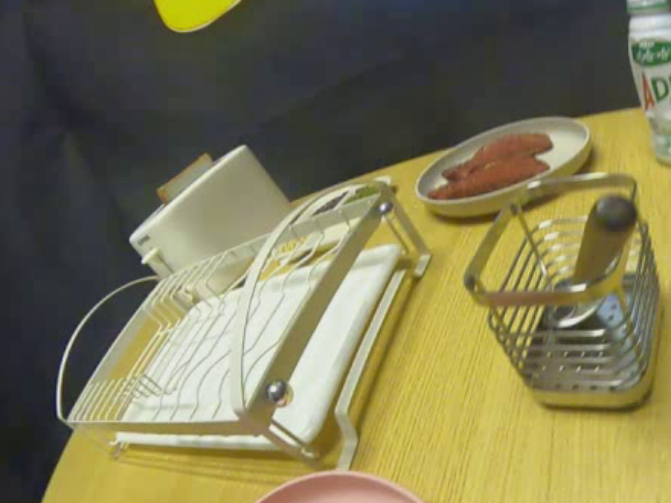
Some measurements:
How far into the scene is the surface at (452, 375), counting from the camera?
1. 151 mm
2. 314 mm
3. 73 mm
2
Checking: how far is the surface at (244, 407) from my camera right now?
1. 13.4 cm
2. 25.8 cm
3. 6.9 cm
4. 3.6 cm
2
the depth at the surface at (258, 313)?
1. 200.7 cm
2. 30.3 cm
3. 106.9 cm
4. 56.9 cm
4
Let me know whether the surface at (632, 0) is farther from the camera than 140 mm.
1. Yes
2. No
1
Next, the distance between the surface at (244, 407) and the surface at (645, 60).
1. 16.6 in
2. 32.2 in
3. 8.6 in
1
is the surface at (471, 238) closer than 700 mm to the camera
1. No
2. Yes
2
